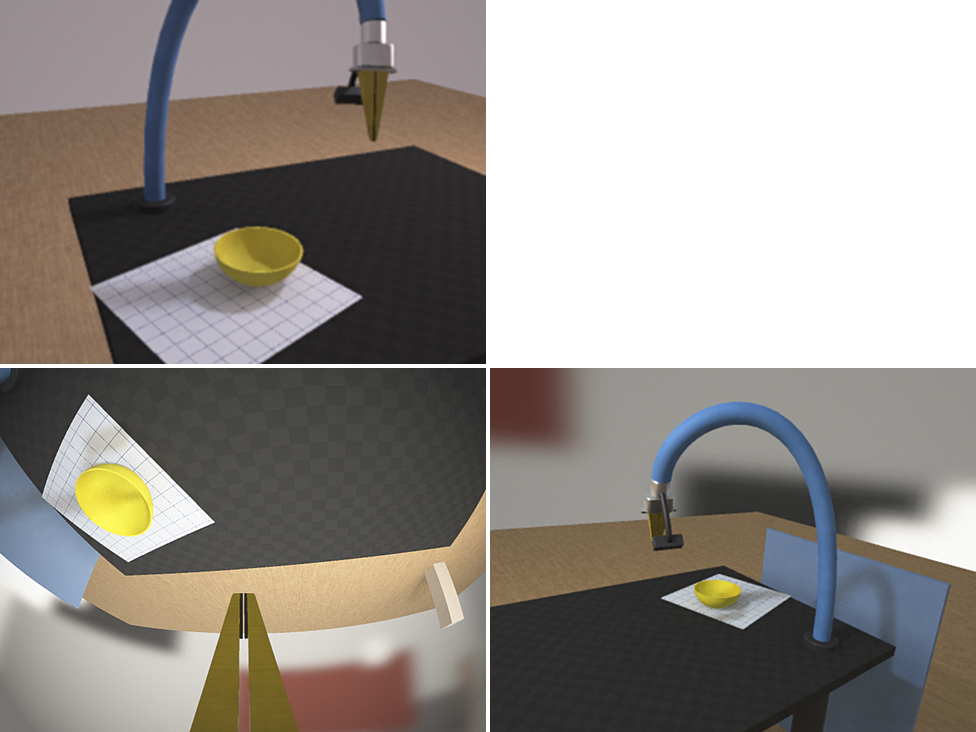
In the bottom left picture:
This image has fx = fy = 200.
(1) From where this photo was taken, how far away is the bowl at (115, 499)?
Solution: Roughly 12.6 in.
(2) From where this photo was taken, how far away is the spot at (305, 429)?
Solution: Roughly 8.5 in.
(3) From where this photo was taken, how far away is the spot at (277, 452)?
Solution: Roughly 9.9 in.
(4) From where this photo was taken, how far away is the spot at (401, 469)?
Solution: Roughly 9.2 in.
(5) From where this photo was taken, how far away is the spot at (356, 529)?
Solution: Roughly 14.1 in.
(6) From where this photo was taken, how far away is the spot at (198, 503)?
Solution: Roughly 13.1 in.
